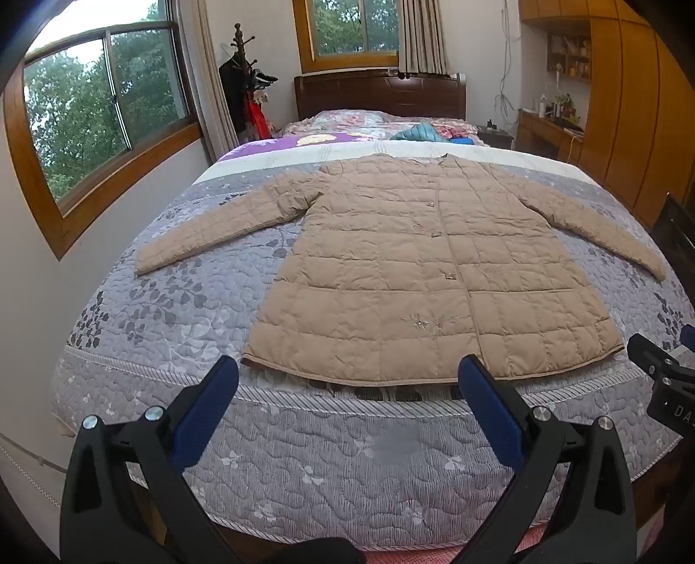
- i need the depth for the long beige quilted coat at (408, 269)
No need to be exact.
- 35cm
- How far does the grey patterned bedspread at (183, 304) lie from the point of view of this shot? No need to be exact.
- 36cm
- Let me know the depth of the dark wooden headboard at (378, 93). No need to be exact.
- 222cm
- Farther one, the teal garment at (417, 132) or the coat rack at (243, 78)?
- the coat rack
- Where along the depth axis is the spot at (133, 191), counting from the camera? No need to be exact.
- 106cm
